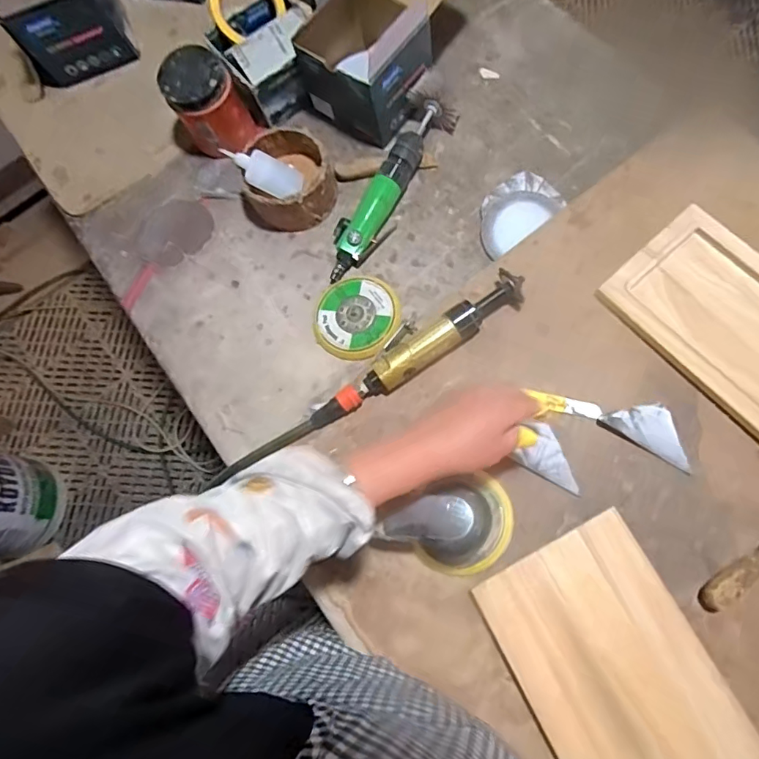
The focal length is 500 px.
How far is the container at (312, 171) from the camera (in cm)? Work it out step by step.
Endpoints: (289, 128), (289, 232)
Physical span ≈ 14.3 cm
Span in the image = 232 - 128 = 104 px
Depth = focal length * physical span / span in the image = 500 * 14.3 / 104 = 68.8 cm
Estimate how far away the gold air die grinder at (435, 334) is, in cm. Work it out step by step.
Endpoints: (360, 393), (523, 277)
Physical span ≈ 24.4 cm
Span in the image = sqrt((523 - 360)^2 + (393 - 277)^2) = 200 px
Depth = focal length * physical span / span in the image = 500 * 24.4 / 200 = 61.0 cm
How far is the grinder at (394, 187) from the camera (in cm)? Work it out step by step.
Endpoints: (447, 106), (330, 281)
Physical span ≈ 28.5 cm
Span in the image = sqrt((447 - 330)^2 + (281 - 106)^2) = 211 px
Depth = focal length * physical span / span in the image = 500 * 28.5 / 211 = 67.5 cm
